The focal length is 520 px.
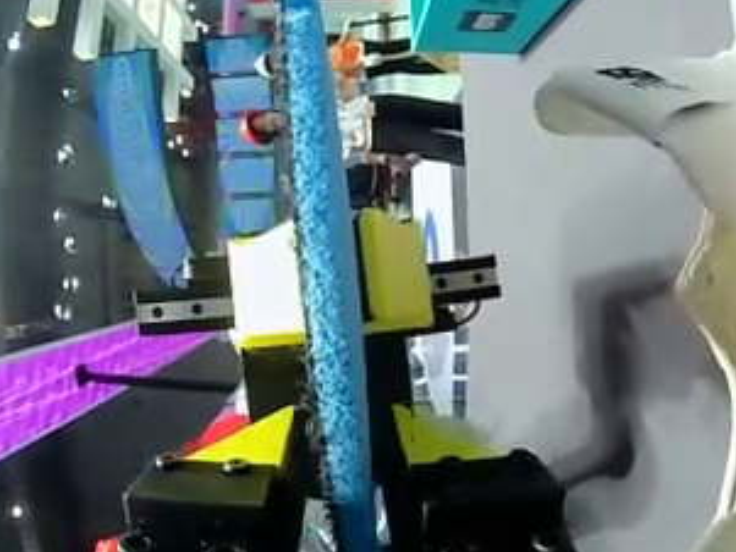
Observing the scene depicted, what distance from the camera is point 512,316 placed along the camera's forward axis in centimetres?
71.0

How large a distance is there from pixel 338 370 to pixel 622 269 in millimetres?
380

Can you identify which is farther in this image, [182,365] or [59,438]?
[182,365]

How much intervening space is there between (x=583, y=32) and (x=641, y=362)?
0.297 metres

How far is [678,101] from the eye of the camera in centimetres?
9.2

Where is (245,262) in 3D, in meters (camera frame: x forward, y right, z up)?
(0.117, -0.028, 0.003)

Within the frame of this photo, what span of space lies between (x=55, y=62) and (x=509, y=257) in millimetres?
7506

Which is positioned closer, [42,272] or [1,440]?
[1,440]

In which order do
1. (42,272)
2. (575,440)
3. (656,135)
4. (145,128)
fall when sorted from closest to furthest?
1. (656,135)
2. (575,440)
3. (42,272)
4. (145,128)

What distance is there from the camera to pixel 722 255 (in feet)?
0.463

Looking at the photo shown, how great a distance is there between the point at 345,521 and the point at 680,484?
12.70 inches

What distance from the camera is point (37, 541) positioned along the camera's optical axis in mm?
5472

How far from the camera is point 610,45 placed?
0.372m

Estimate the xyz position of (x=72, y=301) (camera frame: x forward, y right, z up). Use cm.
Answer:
(685.2, -438.3, -47.3)

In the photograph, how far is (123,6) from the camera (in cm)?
653.7

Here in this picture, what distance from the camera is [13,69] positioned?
16.790ft

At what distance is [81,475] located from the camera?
21.080 feet

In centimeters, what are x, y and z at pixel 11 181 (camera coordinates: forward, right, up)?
(542.0, -455.2, 109.7)

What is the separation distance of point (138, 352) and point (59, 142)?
3.455 meters

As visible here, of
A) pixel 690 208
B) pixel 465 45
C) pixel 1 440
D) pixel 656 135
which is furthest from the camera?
pixel 1 440

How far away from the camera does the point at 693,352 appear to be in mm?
293

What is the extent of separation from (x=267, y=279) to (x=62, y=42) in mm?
7984

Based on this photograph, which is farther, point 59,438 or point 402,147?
point 59,438
